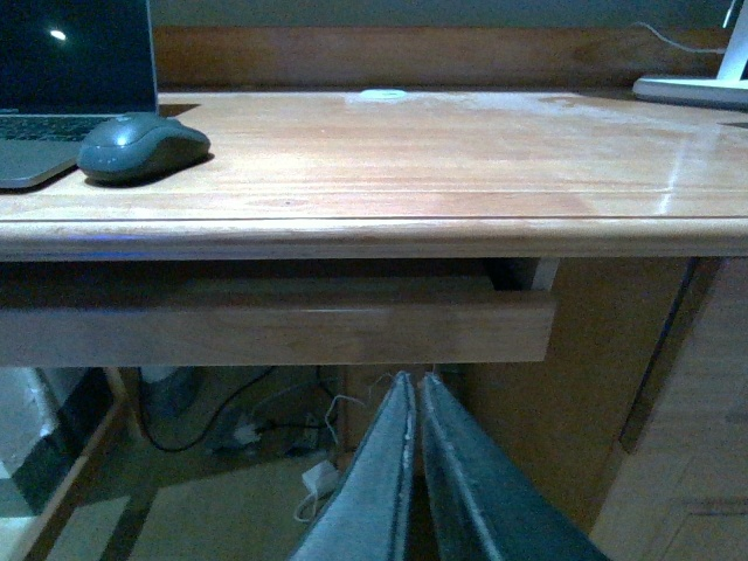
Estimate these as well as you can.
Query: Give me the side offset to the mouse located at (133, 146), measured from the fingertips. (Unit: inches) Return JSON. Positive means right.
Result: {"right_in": -6.7}
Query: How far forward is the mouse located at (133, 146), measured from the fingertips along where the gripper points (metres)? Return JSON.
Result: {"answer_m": 0.238}
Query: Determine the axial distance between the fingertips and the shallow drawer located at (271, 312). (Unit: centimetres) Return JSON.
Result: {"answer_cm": 17.7}
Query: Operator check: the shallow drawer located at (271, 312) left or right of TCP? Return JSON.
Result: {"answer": "left"}
